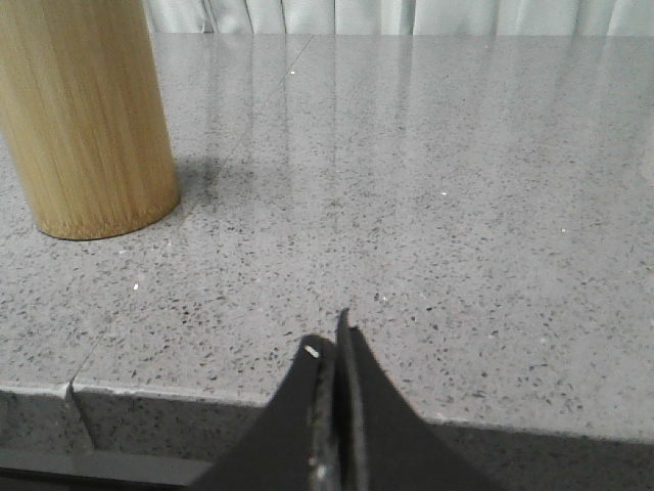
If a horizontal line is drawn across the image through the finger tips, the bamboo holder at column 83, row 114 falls above it.
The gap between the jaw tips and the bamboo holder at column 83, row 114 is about 0.190 meters.
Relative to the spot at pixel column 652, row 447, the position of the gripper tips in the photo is higher.
